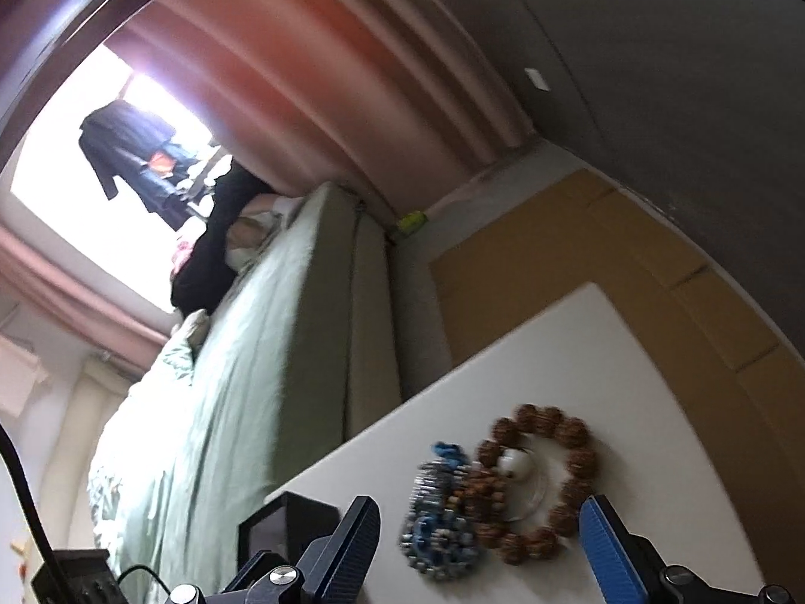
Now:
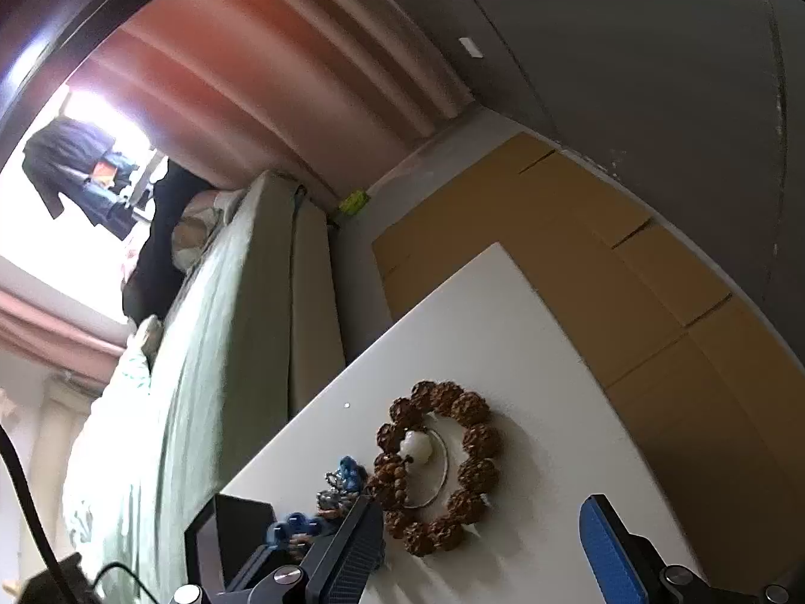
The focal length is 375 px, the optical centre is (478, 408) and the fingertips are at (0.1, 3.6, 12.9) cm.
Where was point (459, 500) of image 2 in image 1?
[562, 514]
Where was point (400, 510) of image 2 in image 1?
[499, 522]
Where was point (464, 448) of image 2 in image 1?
[567, 467]
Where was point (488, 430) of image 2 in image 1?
[592, 453]
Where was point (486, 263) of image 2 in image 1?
[584, 301]
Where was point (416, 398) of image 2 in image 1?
[521, 419]
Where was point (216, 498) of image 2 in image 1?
[286, 495]
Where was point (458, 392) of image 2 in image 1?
[562, 417]
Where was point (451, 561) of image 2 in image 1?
[542, 571]
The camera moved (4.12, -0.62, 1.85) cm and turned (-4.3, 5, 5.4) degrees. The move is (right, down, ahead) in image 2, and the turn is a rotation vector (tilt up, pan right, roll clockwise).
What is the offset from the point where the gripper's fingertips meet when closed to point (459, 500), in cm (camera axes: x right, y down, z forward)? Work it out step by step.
Same point in image 1: (562, 514)
Lens distortion: small
Corrected for the turn = (562, 514) rotated by (4.3, -5, -5.4) degrees = (535, 476)
Parallax in x = 535 - 459 = 76 px
Pixels from centre = 535 - 478 = 57 px
Depth = (focal length * move right - pixels from centre * move ahead) / parallax = (375 * 4.12 - 57 * 1.85) / 76 = (1545 - 105.45) / 76 = 1439.55 / 76 = 18.9 cm
Right of the camera = (x - centre x) * depth / focal length = (459 - 478) * 18.9 / 375 = -1.0 cm
Down from the camera = (y - centre y) * depth / focal length = (500 - 408) * 18.9 / 375 = 4.6 cm
From the fingertips = (right, down, depth) - fingertips = (-1.0, 4.6, 18.9) - (0.1, 3.6, 12.9) = (-1.1, 1.0, 6.0) cm
If I closed now, would that point be between the fingertips? no
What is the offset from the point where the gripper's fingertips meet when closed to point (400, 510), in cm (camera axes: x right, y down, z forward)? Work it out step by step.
Same point in image 1: (499, 522)
Lens distortion: small
Corrected for the turn = (499, 522) rotated by (4.3, -5, -5.4) degrees = (475, 491)
Parallax in x = 475 - 400 = 75 px
Pixels from centre = 475 - 478 = -3 px
Depth = (focal length * move right - pixels from centre * move ahead) / parallax = (375 * 4.12 - (-3) * 1.85) / 75 = (1545 - (-5.55)) / 75 = 1550.55 / 75 = 20.7 cm
Right of the camera: about -4.5 cm
Down from the camera: about 5.9 cm
From the fingertips = (right, down, depth) - fingertips = (-4.5, 5.9, 20.7) - (0.1, 3.6, 12.9) = (-4.6, 2.3, 7.8) cm
If I closed now, would that point be between the fingertips? no
